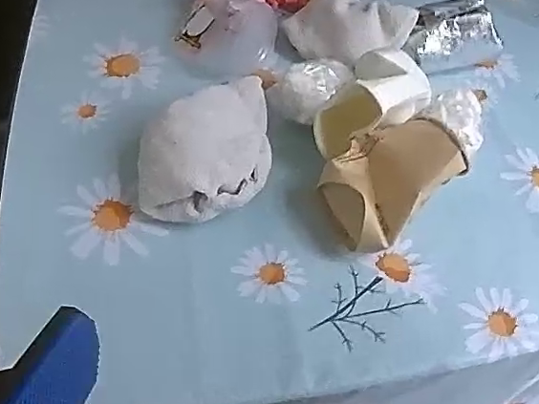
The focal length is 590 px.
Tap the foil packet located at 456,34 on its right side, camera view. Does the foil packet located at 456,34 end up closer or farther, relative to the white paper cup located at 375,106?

closer

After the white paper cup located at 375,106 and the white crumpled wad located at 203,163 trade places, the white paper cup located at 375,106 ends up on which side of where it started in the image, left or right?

left

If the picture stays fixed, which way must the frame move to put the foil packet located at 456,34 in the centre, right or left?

right

